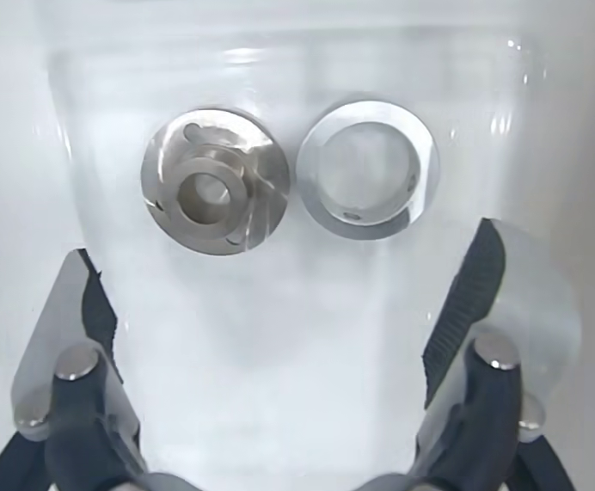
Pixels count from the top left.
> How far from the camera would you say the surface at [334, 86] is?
~5.6 inches
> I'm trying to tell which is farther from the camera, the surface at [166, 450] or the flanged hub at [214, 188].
The surface at [166, 450]
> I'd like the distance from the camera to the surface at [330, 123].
~5.8 inches
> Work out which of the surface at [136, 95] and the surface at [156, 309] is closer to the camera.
The surface at [136, 95]
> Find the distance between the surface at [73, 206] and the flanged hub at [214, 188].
~2.4 inches
